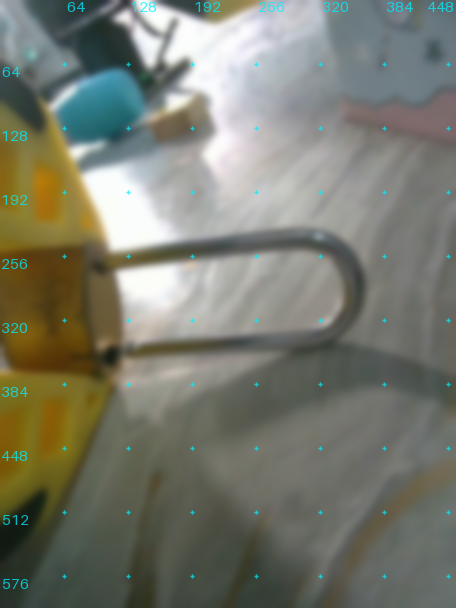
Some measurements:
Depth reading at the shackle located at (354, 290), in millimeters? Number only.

69

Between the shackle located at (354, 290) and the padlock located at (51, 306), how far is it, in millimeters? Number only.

62

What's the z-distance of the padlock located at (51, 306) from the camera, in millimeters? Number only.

79

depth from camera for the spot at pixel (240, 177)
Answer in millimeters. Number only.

150

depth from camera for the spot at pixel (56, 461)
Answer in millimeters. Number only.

70

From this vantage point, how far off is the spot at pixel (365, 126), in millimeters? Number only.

138

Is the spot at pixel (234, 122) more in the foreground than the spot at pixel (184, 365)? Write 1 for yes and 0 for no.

0

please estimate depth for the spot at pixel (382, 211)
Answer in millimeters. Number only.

98

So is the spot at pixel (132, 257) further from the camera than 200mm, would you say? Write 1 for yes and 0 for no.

0

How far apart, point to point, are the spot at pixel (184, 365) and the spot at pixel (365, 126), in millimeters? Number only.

114

